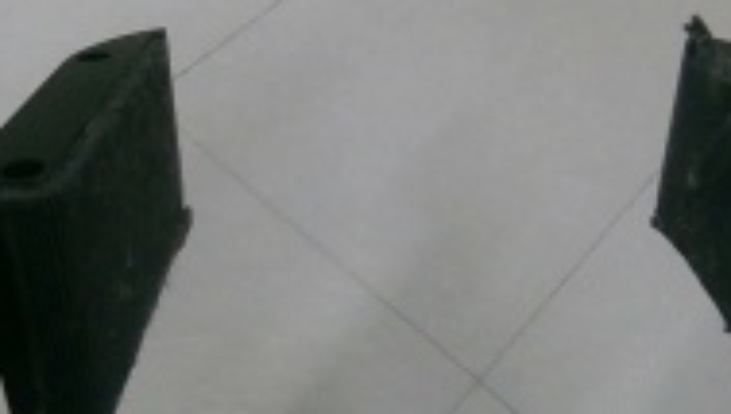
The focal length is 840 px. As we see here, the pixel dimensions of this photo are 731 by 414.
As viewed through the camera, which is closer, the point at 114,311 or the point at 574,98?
the point at 114,311

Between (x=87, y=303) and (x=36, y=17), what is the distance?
13.5 centimetres

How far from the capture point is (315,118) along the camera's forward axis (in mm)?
181

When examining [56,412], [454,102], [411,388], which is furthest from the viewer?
[454,102]

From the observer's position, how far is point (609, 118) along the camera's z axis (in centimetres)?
18.2

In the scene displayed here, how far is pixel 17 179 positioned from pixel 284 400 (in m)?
0.08

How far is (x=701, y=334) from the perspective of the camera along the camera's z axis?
15.6cm

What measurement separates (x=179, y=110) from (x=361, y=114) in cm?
3.9

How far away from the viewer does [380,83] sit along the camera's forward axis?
18.6 cm

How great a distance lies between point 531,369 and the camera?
0.15 metres

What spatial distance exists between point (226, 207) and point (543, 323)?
0.216ft

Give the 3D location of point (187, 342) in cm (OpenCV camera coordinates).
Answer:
(-3.3, 2.5, 15.5)

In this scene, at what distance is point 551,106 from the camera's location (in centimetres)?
18.3

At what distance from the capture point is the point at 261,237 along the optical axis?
0.544 feet

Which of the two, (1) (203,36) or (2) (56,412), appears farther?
(1) (203,36)

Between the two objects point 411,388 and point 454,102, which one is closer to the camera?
point 411,388

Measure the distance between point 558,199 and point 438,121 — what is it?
0.03 meters

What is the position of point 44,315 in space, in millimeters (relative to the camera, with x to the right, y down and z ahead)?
(-31, 10, 81)

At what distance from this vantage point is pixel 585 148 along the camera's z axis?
177 millimetres

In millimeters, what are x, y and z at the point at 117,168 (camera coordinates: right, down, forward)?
(-26, -4, 90)

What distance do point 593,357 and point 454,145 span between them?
5.2 cm

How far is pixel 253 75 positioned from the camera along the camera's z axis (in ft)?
0.61

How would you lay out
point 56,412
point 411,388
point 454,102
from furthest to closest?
point 454,102, point 411,388, point 56,412
